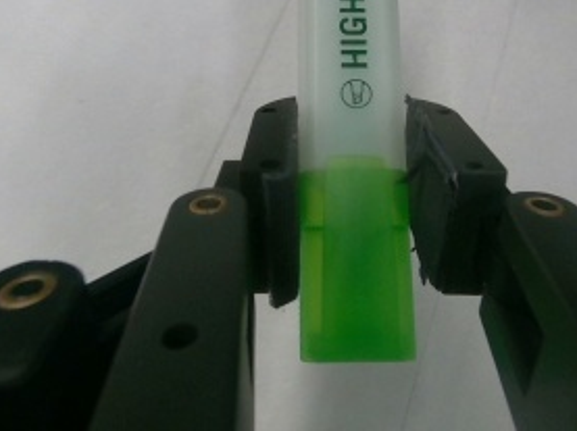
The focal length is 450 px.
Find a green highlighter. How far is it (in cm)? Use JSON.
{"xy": [355, 280], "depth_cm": 8.7}
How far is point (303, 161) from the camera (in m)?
0.09
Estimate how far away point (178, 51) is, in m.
0.18
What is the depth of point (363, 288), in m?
0.09
